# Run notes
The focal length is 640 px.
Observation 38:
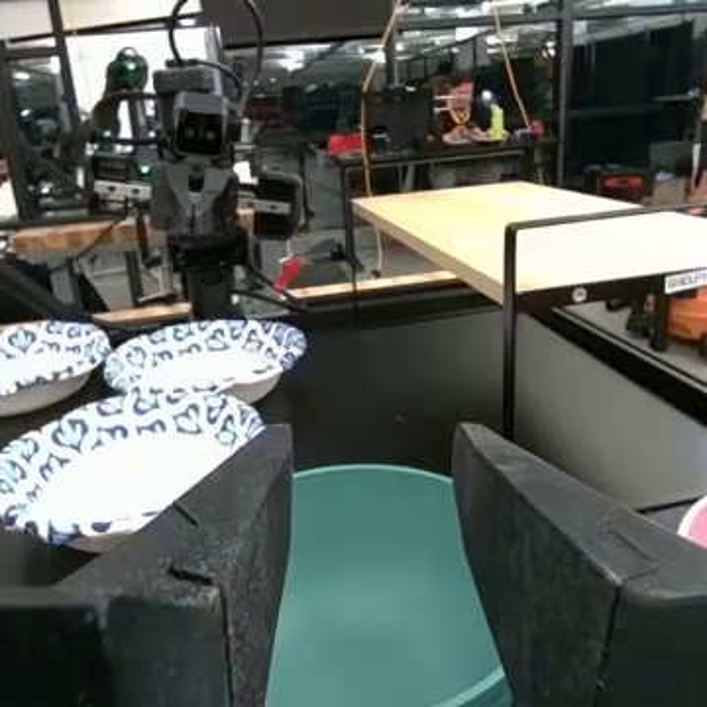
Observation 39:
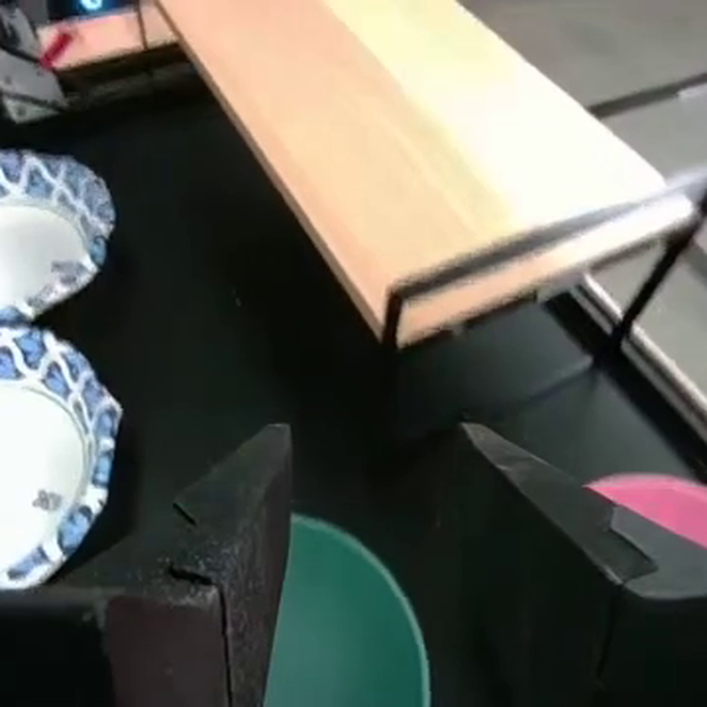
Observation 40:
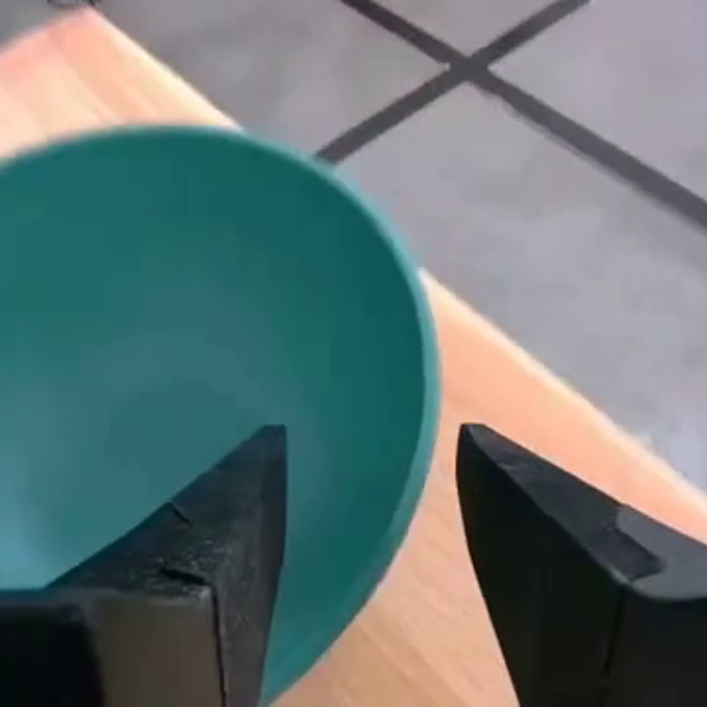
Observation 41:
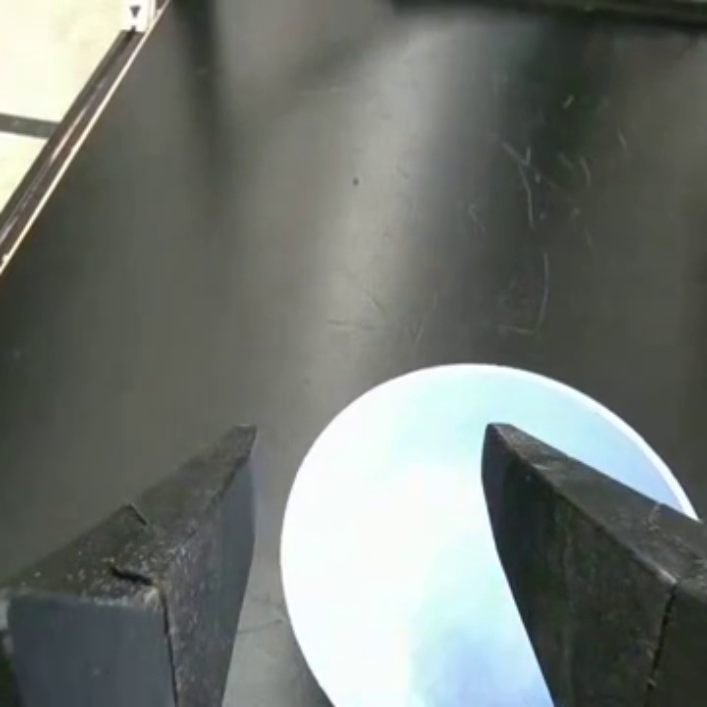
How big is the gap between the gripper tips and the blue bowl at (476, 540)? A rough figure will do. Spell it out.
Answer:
two hundred two millimetres
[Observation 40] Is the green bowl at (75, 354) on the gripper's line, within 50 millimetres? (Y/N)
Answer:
N
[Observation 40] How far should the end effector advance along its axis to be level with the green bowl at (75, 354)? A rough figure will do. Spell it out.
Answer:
seventy-nine millimetres
